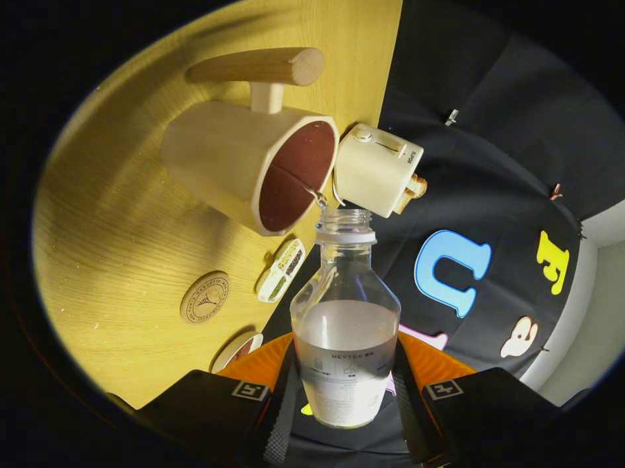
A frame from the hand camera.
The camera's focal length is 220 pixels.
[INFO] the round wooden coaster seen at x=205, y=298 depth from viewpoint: 23.4 cm
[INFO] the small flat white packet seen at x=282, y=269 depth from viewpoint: 42.0 cm
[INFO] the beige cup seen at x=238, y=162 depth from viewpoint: 7.2 cm
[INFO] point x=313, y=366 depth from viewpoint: 9.5 cm
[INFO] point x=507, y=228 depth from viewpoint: 65.2 cm
